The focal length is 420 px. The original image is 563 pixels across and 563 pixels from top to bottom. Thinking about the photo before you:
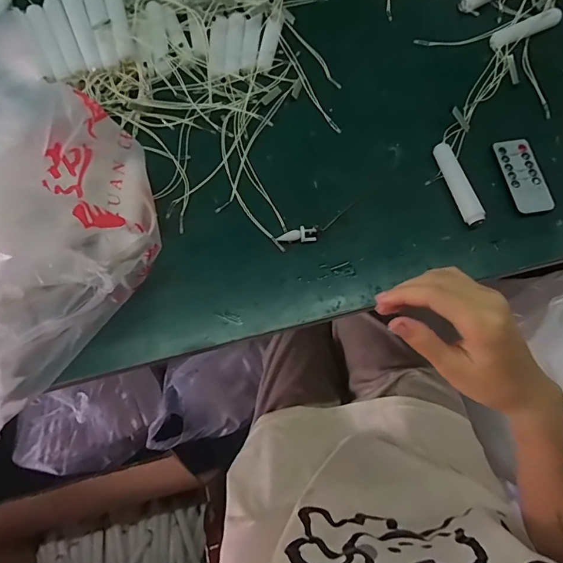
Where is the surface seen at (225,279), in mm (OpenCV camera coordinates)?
(-53, -3, 395)

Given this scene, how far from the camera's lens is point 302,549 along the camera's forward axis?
35.4 cm

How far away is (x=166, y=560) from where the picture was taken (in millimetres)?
975

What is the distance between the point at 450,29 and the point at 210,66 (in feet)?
0.959

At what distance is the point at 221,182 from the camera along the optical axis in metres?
0.418

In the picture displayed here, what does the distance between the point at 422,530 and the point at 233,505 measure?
0.225 m

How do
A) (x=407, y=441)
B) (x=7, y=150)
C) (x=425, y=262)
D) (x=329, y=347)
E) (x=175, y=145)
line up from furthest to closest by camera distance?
(x=329, y=347)
(x=407, y=441)
(x=175, y=145)
(x=425, y=262)
(x=7, y=150)

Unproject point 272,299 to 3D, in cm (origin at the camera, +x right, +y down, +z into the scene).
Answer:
(-0.8, 1.5, 38.3)

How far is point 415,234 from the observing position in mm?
402

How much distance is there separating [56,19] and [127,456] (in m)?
0.881

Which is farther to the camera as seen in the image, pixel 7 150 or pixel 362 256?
pixel 362 256

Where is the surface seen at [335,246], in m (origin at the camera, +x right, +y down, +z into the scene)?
(0.052, -0.034, 0.399)

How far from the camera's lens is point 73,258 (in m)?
0.327

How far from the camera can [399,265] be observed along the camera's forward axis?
0.392 meters

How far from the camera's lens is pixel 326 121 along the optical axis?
0.444m

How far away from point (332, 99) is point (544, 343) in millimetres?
364

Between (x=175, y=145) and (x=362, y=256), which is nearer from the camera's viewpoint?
(x=362, y=256)

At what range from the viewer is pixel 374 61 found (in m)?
0.465

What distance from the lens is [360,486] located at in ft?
1.577

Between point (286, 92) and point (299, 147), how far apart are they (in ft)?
0.240

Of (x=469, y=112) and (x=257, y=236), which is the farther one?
(x=469, y=112)

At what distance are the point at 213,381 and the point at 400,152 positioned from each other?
0.762 meters

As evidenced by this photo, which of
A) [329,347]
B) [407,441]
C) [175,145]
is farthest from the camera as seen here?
[329,347]
